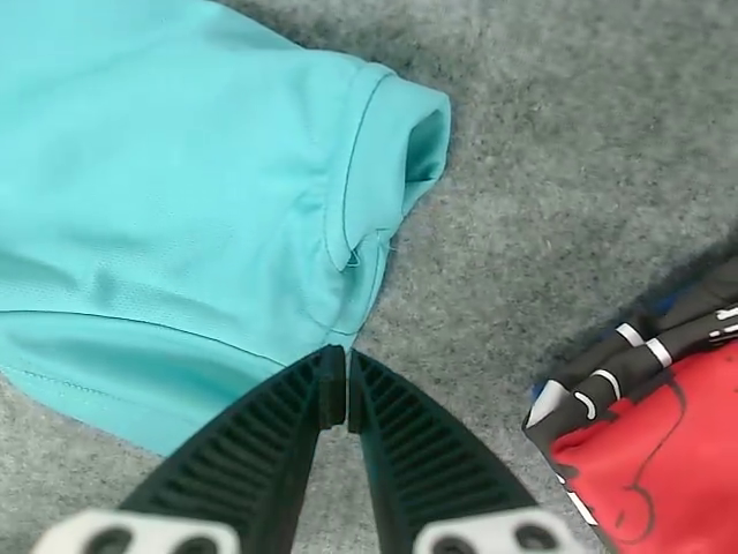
Operator: Estimate how far the short sleeve at [403, 128] lies from pixel [456, 510] in the physical scene. Reply in plain English.
Robot: My estimate is 115mm.
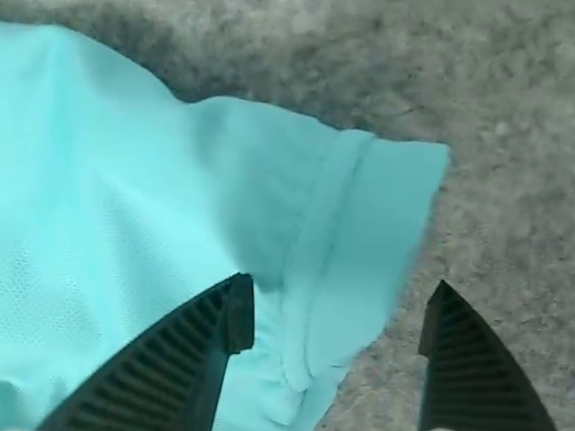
Operator: Estimate how far pixel [0, 399] lies from pixel [134, 406] in the physical scene. Reply in plain English.
Robot: My estimate is 108mm.
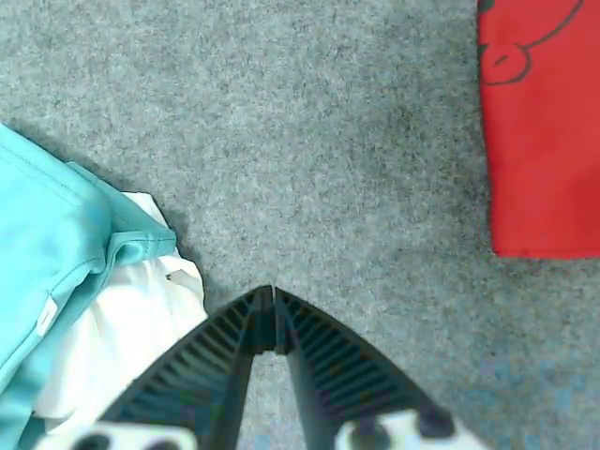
Operator: Estimate how far the teal shirt at [46, 244] lies from pixel [3, 426] in the physical scene. Reply in plain English.
Robot: My estimate is 87mm.
